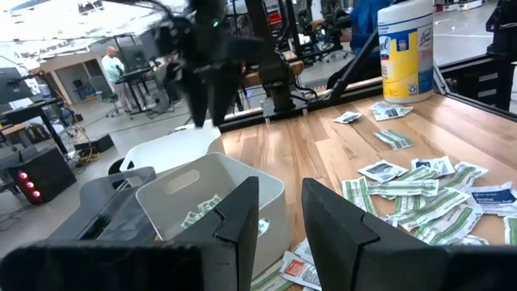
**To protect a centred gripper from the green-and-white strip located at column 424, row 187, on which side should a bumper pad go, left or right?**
right

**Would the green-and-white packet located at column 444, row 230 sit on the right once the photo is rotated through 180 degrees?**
no

